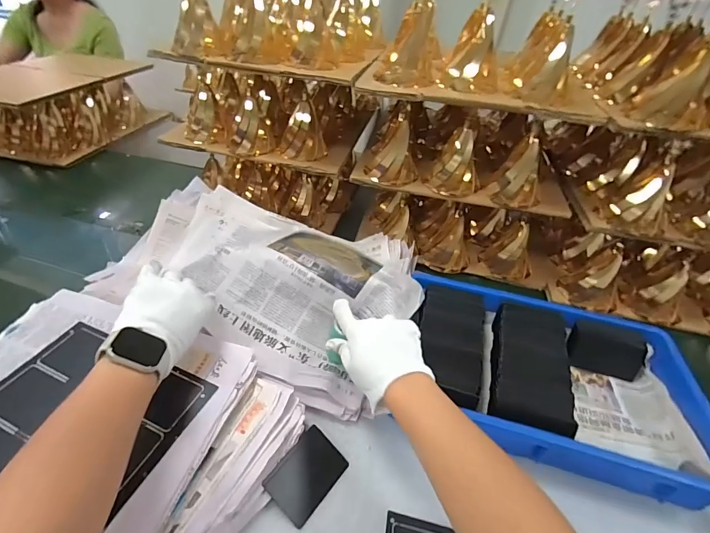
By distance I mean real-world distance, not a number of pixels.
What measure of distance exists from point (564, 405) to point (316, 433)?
0.952ft

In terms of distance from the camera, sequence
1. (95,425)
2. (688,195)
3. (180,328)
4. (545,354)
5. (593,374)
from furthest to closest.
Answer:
(688,195) → (593,374) → (545,354) → (180,328) → (95,425)

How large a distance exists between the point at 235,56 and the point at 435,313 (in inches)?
20.58

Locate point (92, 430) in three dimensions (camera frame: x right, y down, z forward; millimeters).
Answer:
(-187, 117, 246)

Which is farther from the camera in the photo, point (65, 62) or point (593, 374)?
point (65, 62)

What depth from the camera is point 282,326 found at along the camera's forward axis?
0.518 meters

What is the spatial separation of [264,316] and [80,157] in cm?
76.3

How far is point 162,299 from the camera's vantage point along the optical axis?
1.195 ft

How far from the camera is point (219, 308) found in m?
0.486

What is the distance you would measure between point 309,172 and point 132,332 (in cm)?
42.4

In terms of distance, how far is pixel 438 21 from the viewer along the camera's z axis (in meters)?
1.664

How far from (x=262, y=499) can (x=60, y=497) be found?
196mm

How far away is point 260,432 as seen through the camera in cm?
37.7

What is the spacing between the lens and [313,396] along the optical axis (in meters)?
0.448

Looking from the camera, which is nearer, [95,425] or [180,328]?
[95,425]

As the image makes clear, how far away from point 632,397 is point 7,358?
0.766m

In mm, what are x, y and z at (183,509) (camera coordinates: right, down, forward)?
(-151, 213, 307)

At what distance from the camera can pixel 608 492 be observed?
0.442m

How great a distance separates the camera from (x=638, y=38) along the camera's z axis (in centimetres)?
64.8

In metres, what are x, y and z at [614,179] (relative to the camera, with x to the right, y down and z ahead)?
(0.425, -0.142, 0.662)

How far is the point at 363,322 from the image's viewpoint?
0.450m

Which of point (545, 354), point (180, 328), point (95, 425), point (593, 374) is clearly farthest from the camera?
point (593, 374)

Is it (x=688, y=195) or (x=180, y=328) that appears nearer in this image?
(x=180, y=328)
